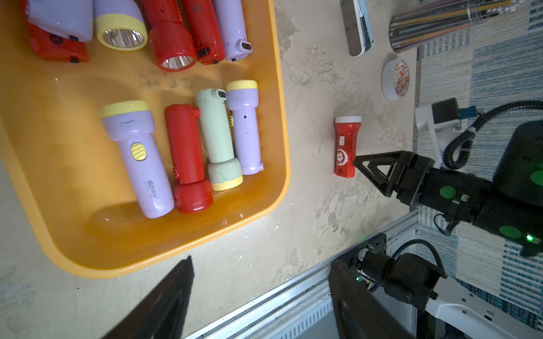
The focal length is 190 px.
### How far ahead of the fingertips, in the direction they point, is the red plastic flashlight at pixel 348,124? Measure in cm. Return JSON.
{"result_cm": 30.2}

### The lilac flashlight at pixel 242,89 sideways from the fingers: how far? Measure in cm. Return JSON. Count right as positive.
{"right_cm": -2.7}

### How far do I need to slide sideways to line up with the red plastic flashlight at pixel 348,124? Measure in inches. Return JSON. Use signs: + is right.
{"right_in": 6.5}

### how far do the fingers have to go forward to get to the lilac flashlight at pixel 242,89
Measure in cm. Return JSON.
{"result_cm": 19.4}

